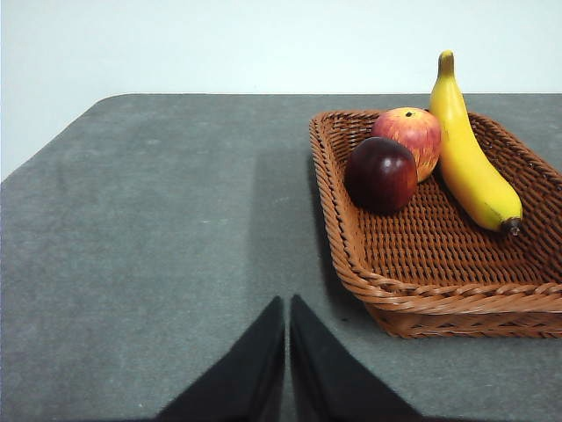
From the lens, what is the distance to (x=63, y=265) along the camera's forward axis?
31.3cm

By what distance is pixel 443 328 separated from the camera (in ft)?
0.802

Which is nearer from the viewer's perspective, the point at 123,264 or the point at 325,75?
the point at 123,264

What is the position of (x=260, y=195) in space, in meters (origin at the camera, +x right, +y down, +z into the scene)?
(-0.028, -0.016, 0.407)

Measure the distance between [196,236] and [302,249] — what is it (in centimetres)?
9.3

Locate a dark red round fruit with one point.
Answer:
[381,174]

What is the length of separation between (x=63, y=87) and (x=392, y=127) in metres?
0.580

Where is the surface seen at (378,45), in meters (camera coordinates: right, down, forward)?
(0.150, -0.277, 0.666)

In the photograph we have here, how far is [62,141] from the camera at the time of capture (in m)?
0.518

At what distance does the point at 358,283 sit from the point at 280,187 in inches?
8.76

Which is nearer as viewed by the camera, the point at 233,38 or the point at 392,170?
the point at 392,170

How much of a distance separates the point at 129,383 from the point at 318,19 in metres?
0.594

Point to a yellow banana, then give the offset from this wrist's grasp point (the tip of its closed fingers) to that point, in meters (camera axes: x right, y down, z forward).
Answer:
(471, 163), offset (0.165, -0.073, 0.239)

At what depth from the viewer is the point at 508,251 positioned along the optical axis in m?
0.318

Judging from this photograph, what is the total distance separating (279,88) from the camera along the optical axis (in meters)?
0.696

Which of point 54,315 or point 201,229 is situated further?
point 201,229

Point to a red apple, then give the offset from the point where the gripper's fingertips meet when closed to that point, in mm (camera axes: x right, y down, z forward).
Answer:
(409, 137), offset (111, -97, 243)

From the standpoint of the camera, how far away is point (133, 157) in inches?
18.81

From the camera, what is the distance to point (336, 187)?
0.992 ft

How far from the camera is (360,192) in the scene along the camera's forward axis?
0.349 meters
